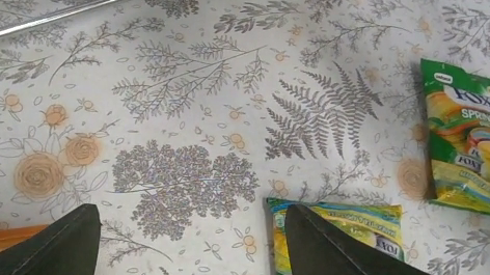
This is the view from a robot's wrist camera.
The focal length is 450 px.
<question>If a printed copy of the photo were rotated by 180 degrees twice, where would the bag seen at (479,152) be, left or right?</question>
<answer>right</answer>
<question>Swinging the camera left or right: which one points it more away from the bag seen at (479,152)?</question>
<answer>left</answer>
